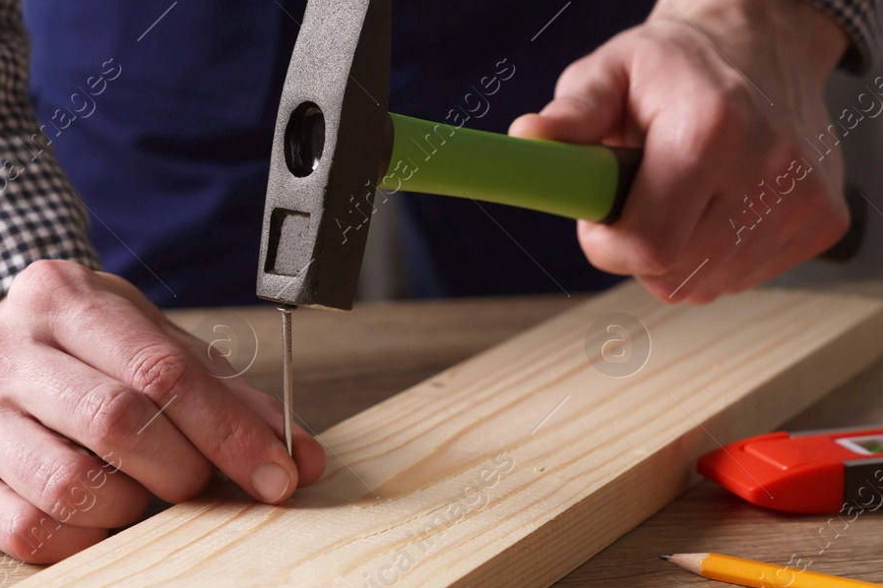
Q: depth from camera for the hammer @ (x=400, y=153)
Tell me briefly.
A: Relative to the camera, the hammer @ (x=400, y=153) sits at a depth of 69.7 cm.
